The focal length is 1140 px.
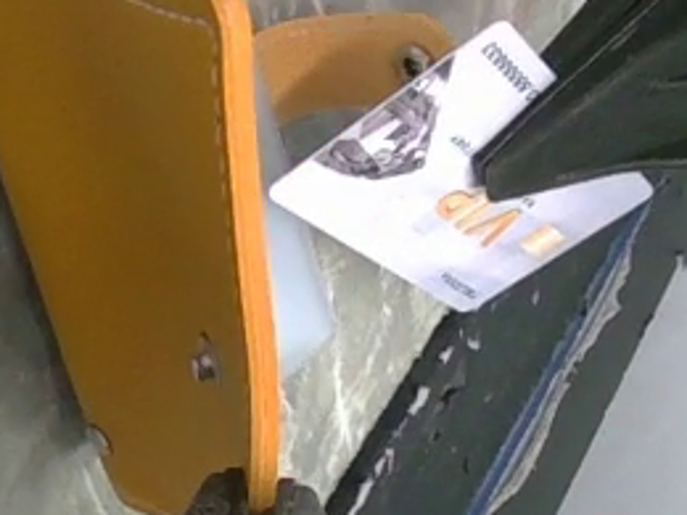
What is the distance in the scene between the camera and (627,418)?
1.583 feet

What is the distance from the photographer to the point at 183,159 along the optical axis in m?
0.148

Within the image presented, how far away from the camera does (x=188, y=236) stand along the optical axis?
15.5 centimetres

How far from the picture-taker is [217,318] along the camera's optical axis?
15.4 centimetres

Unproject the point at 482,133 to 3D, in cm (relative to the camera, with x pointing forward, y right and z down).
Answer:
(22.5, 2.7, -2.3)

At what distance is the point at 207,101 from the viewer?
0.455 ft

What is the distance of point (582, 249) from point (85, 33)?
291mm

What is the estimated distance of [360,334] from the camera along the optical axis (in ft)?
1.008

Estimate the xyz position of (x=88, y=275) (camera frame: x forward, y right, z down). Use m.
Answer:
(0.186, -0.042, 0.003)

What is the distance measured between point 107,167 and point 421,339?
0.182m

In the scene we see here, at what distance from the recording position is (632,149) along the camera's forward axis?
233 mm

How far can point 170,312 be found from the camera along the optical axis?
168 mm

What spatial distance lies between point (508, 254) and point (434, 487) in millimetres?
114

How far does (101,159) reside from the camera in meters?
0.166

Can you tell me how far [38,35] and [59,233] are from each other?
1.37 inches

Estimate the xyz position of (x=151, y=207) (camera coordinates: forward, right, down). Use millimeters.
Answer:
(160, -27, -7)
